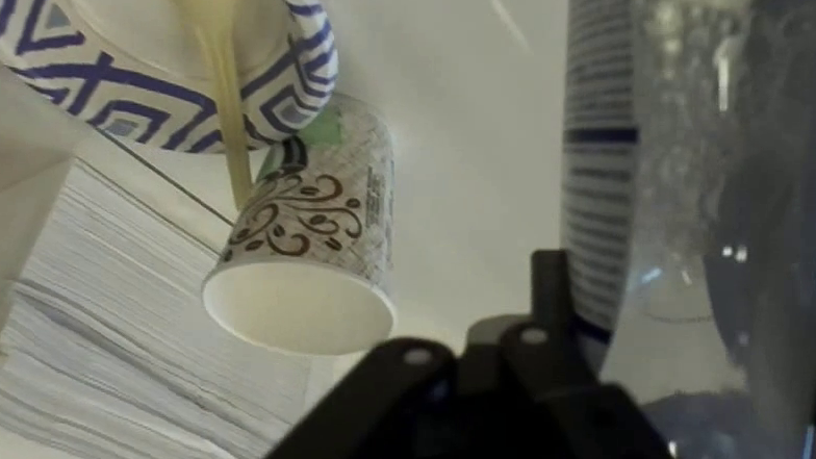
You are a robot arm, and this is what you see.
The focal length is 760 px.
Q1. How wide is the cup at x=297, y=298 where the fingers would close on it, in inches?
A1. That'd be about 2.8 in.

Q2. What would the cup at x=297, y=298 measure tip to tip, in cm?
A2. Looks like 10.8 cm.

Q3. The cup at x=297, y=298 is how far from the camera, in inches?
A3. About 13.7 in from the camera.

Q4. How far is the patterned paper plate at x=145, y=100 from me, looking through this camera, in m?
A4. Looks like 0.380 m.

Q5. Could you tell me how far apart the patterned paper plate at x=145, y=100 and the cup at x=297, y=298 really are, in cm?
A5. Straight line: 13.2 cm.

